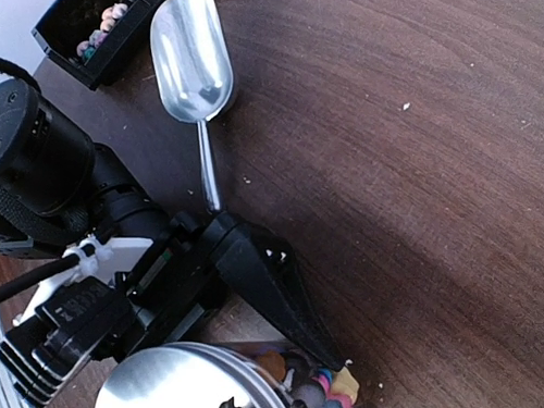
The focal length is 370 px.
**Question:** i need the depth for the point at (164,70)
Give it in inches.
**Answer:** 9.9 inches.

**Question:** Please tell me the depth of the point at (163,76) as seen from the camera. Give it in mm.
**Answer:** 252 millimeters.

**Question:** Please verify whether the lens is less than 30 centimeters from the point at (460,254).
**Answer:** Yes.

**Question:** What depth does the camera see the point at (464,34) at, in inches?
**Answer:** 8.1 inches.

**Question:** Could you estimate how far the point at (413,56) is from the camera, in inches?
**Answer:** 8.6 inches.

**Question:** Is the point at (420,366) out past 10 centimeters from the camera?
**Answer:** Yes.

